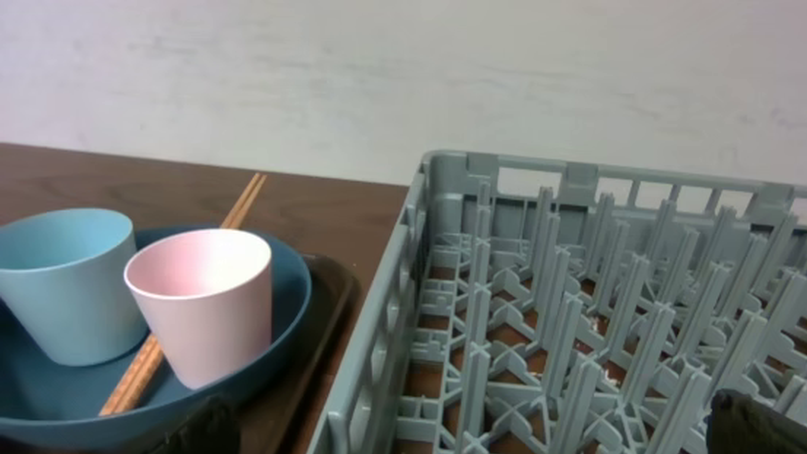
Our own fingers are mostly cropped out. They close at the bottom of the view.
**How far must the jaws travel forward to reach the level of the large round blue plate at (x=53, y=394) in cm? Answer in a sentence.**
Depth-wise, along the approach, the large round blue plate lies in front of the fingers by 15.3 centimeters.

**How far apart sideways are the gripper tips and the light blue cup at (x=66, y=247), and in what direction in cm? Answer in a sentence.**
To be in line with the light blue cup, the fingertips should slide 25.8 centimeters left.

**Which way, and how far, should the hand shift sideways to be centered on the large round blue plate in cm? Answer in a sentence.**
Lining my fingers up with the large round blue plate takes a sideways move of 25.1 centimeters left.

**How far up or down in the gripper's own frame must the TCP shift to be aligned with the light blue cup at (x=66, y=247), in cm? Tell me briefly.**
It's 4.7 centimeters down.

